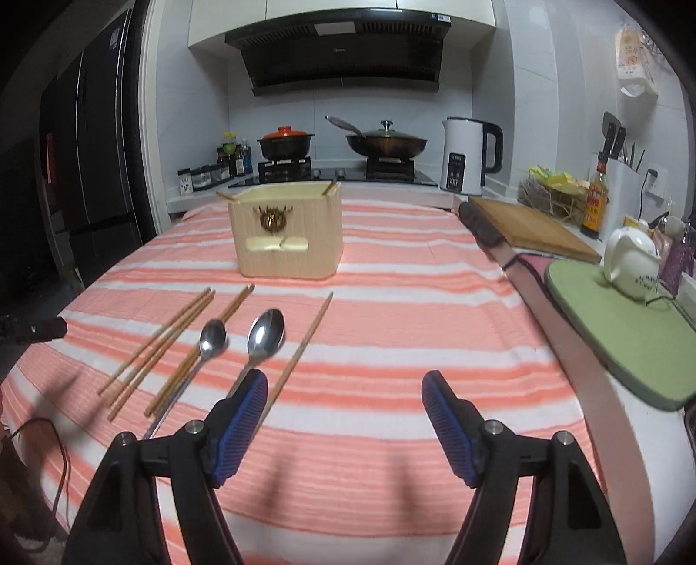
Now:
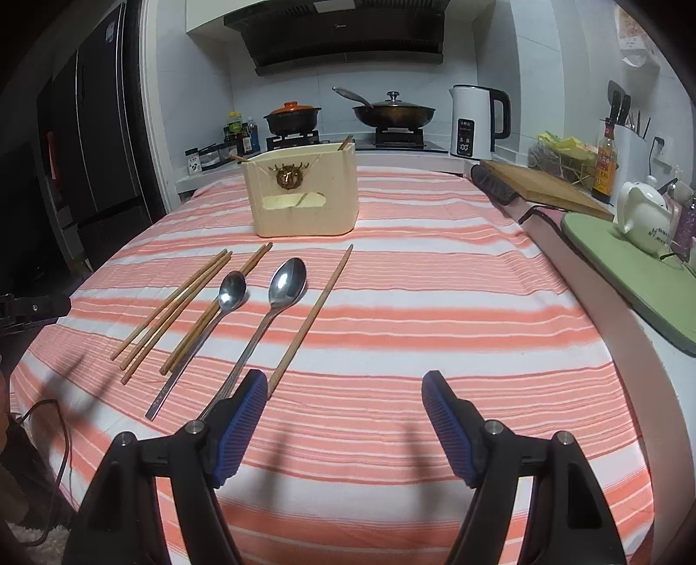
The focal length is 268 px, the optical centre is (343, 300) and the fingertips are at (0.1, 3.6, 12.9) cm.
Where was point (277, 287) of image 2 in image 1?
[255, 341]
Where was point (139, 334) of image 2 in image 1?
[124, 371]
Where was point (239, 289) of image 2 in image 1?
[219, 337]
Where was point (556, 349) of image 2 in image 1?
[527, 408]
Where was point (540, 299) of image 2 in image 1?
[515, 355]
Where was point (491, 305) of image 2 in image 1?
[465, 363]
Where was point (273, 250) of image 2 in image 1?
[255, 294]
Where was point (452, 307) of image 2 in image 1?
[425, 366]
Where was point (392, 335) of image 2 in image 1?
[364, 395]
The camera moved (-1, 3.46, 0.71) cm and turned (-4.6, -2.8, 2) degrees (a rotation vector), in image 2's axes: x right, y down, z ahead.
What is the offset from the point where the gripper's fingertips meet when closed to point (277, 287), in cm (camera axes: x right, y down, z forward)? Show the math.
Same point in image 1: (255, 341)
Lens distortion: small
With the camera's turn undone = (255, 341) rotated by (4.6, 2.8, -2) degrees = (271, 322)
Disparity in y = 322 - 287 = 35 px
Pixels from centre = 322 - 300 = 22 px
Depth = (focal length * move down - pixels from centre * move ahead) / disparity = (268 * 3.46 - 22 * 0.71) / 35 = (927.28 - 15.62) / 35 = 911.66 / 35 = 26.0 cm
Right of the camera = (x - centre x) * depth / focal length = (277 - 343) * 26.0 / 268 = -6.4 cm
Down from the camera = (y - centre y) * depth / focal length = (287 - 300) * 26.0 / 268 = -1.3 cm
Offset = (right, down, depth) - fingertips = (-6.4, -1.3, 26.0) - (0.1, 3.6, 12.9) = (-6.5, -4.9, 13.1) cm
Between the fingers? no
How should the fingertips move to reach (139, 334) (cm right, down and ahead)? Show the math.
Same point in image 1: (124, 371)
Lens distortion: too large to triangulate
Depth by eye ≈ 24.1 cm
Right of the camera ≈ -23.4 cm
Down from the camera ≈ 4.0 cm
Offset = (right, down, depth) - fingertips = (-23.4, 4.0, 24.1) - (0.1, 3.6, 12.9) = (-23.5, 0.4, 11.2) cm
Between the fingers? no
